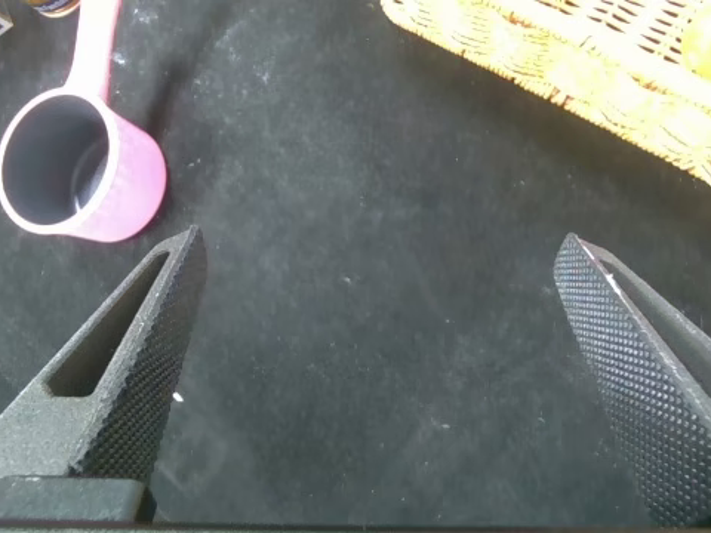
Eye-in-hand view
**Question:** Depth-wise, which is further back, the spot at (556, 459) or the spot at (116, 385)?
a) the spot at (556, 459)
b) the spot at (116, 385)
**Answer:** a

**Question:** Can you measure the spot at (116, 385) to the spot at (334, 34)?
a) 27.4 cm
b) 41.7 cm
c) 18.0 cm
d) 63.5 cm
**Answer:** a

**Question:** Estimate the real-world distance between the spot at (5, 34) and the spot at (141, 36).
a) 6.2 cm
b) 13.4 cm
**Answer:** b

**Question:** How far is the spot at (240, 364) from where the picture was taken?
a) 13.7 cm
b) 29.2 cm
**Answer:** b

**Question:** Which one is deeper in the image, the spot at (334, 34) or the spot at (5, 34)?
a) the spot at (334, 34)
b) the spot at (5, 34)
**Answer:** b

